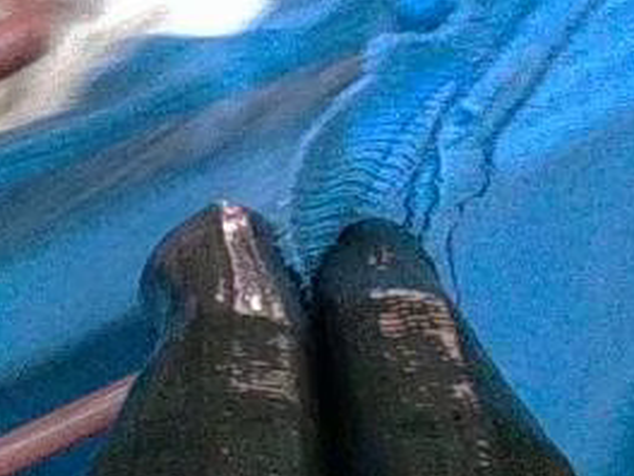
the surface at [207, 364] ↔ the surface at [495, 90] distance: 60mm.
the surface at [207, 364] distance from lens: 67mm.
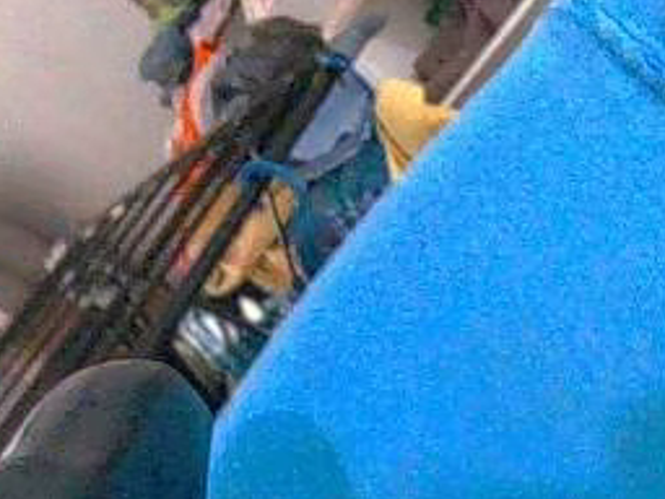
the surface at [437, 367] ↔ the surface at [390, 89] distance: 833mm.
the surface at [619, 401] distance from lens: 117mm.
